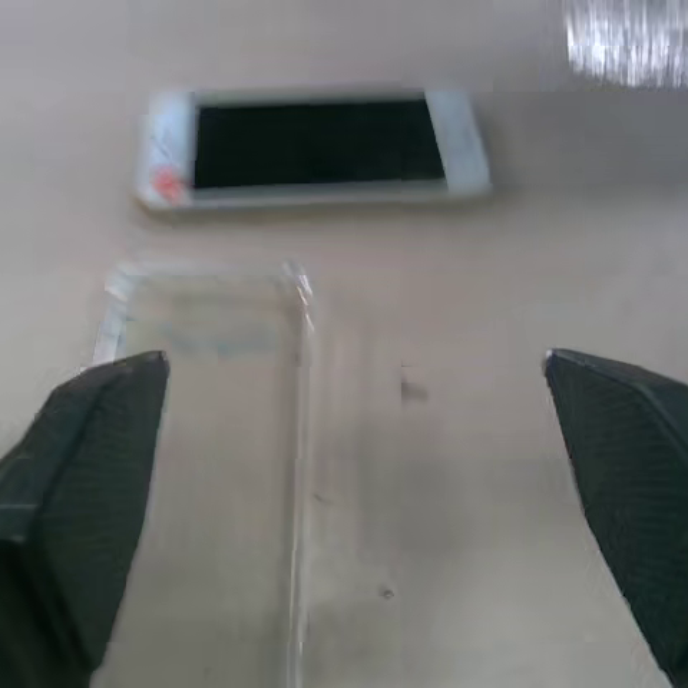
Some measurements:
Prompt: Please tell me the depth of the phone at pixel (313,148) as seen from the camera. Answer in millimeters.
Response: Roughly 199 millimeters.

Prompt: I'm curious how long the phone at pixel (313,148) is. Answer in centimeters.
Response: Roughly 12.1 centimeters.

